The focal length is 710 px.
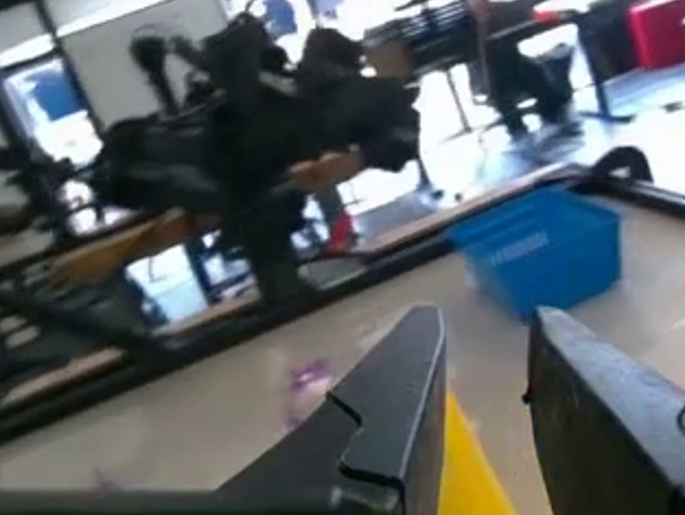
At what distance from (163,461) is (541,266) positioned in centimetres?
33.7

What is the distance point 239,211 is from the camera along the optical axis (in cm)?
73.4

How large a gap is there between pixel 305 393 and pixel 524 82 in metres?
3.263

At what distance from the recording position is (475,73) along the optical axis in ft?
11.663

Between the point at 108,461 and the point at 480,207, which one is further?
the point at 480,207

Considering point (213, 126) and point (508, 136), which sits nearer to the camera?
point (213, 126)

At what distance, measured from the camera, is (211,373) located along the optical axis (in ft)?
2.431

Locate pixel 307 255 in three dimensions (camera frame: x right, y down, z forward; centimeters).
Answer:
(-3.8, -0.3, 84.4)

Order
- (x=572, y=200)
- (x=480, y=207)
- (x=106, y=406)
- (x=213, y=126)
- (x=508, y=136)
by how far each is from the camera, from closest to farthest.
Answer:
(x=572, y=200) → (x=213, y=126) → (x=106, y=406) → (x=480, y=207) → (x=508, y=136)

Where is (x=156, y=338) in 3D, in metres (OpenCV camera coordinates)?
(-0.198, 0.087, 0.806)

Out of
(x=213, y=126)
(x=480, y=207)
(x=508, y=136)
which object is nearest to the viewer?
(x=213, y=126)

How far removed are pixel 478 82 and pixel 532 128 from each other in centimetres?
36.9

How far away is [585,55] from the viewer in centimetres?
360.3

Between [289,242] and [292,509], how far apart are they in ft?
2.413

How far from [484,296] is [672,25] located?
11.579 feet

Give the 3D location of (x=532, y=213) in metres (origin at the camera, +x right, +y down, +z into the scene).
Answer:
(0.191, -0.044, 0.693)

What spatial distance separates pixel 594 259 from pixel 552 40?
337.0 cm

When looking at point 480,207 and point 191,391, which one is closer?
point 191,391

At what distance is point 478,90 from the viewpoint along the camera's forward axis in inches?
140.54

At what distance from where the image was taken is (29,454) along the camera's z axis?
730 millimetres

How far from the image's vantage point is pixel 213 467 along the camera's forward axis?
21.45 inches

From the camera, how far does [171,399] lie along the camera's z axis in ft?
2.352

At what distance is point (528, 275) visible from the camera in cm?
53.7
